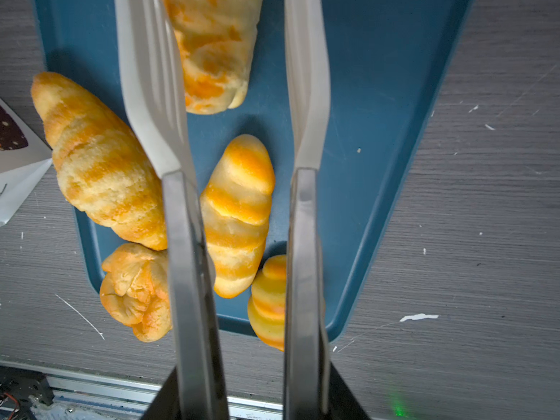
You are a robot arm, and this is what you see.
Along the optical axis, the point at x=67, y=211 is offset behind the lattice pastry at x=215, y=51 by 4 in.
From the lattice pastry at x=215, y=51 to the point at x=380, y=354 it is 12 in.
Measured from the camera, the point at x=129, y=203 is 7 in away.
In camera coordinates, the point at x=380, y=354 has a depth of 11 in.
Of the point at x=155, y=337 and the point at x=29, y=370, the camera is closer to the point at x=155, y=337.
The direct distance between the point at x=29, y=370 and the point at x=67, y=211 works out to 11 in.
